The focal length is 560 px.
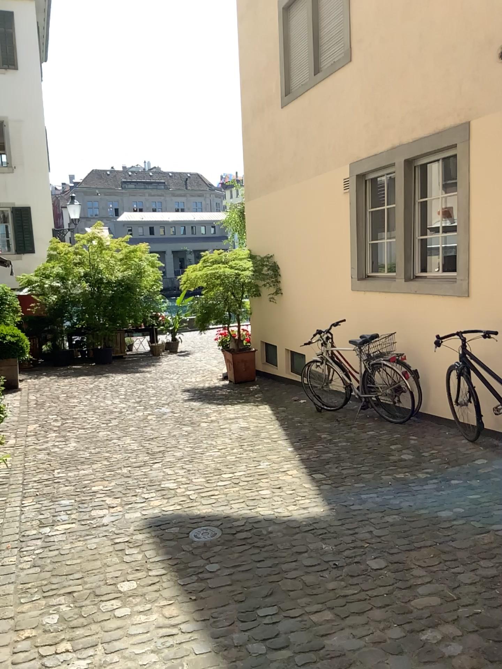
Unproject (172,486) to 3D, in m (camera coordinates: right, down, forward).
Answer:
(-0.57, 1.10, 4.00)

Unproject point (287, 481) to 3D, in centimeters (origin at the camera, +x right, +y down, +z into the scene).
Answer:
(26, 108, 407)

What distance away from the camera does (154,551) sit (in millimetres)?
2992

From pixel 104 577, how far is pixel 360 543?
1335 mm

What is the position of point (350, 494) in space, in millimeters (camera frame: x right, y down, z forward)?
(665, 1093, 3781)

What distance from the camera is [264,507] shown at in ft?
11.7

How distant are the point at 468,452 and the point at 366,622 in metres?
2.72

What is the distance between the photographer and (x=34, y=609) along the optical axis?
2.49 metres

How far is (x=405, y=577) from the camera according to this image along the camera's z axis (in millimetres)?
2625

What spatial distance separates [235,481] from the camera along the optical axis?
161 inches

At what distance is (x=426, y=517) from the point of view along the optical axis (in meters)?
3.33

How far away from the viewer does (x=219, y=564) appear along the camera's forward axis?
9.22 ft

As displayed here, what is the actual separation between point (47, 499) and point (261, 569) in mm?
1851

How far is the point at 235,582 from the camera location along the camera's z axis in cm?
263

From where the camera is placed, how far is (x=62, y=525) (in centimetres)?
342
